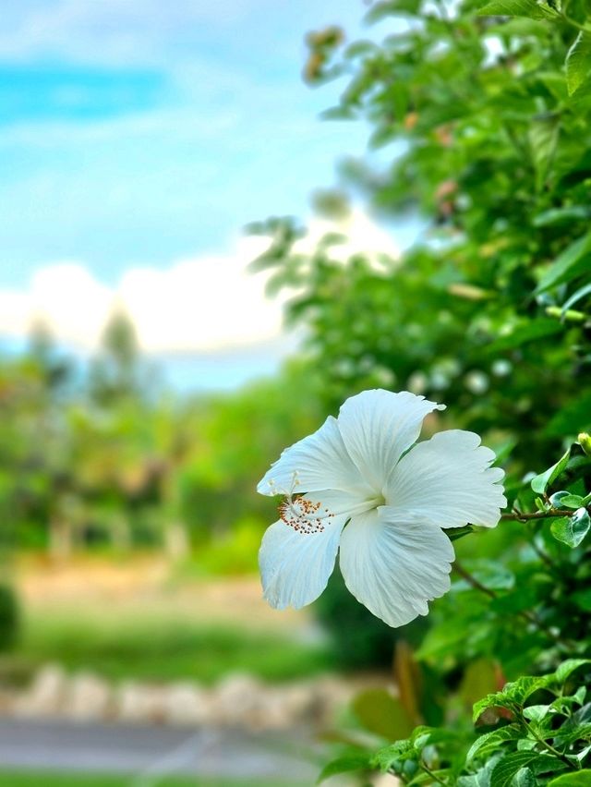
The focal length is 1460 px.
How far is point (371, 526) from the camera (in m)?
0.636
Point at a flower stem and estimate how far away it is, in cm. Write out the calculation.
Location: (536, 514)
Opposite edges: (500, 517), (572, 512)
Size in the image = sqrt((572 - 500)^2 + (517 - 512)^2) = 72 px
True size: about 3.0 cm
Distance = focal length * true size / size in the image = 1460 * 3.0 / 72 = 60.8 cm
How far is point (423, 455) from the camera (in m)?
0.629
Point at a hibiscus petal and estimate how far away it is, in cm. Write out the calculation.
Location: (449, 481)
Opposite edges: (391, 476), (502, 489)
Size in the image = sqrt((502 - 391)^2 + (489 - 476)^2) = 112 px
True size: about 4.7 cm
Distance = focal length * true size / size in the image = 1460 * 4.7 / 112 = 61.3 cm
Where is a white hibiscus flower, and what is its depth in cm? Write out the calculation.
Location: (375, 506)
Opposite edges: (262, 584), (478, 438)
Size in the image = sqrt((478 - 262)^2 + (584 - 438)^2) = 261 px
True size: about 11.3 cm
Distance = focal length * true size / size in the image = 1460 * 11.3 / 261 = 63.2 cm
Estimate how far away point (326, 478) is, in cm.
64.9
